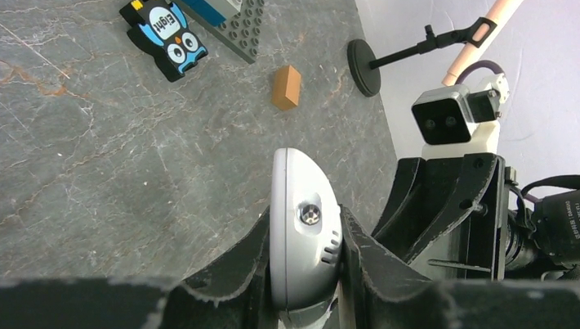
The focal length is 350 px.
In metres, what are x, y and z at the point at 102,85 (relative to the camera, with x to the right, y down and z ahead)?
(-0.144, -0.061, 0.281)

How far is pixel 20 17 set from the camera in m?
0.247

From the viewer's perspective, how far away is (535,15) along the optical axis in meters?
0.619

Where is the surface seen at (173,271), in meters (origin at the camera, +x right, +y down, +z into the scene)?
(-0.096, 0.088, 0.296)

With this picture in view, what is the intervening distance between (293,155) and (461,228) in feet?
0.560

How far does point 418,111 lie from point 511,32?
53.3cm

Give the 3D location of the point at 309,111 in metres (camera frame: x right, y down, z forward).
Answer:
(0.029, -0.076, 0.512)

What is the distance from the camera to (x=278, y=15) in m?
0.498

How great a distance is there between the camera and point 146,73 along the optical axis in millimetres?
314

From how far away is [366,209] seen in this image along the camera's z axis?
597 millimetres

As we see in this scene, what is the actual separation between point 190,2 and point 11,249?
0.255 meters

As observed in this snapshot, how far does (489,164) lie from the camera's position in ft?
0.729

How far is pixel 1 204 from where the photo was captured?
219mm

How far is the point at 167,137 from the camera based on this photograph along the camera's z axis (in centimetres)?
31.7

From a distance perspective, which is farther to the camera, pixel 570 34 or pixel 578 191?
pixel 570 34

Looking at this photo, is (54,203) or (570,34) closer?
(54,203)

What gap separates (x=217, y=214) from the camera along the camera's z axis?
0.344 metres

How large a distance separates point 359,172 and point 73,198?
0.446 metres

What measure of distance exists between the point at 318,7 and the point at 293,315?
1.942 feet

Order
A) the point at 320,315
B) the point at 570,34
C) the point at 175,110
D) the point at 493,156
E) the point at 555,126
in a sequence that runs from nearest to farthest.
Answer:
the point at 320,315 < the point at 493,156 < the point at 175,110 < the point at 570,34 < the point at 555,126

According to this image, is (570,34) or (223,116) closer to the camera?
(223,116)

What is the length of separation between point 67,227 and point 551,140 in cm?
77.1

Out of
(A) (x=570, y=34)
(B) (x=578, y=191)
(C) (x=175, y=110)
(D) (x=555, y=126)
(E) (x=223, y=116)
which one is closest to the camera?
(B) (x=578, y=191)
